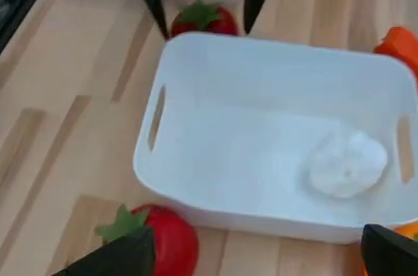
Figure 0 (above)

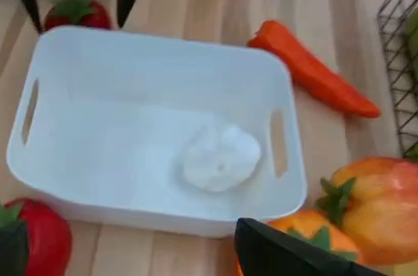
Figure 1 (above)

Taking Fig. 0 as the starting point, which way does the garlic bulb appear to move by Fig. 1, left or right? left
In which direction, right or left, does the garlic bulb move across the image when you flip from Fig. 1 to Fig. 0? right
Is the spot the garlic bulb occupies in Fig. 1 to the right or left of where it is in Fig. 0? left
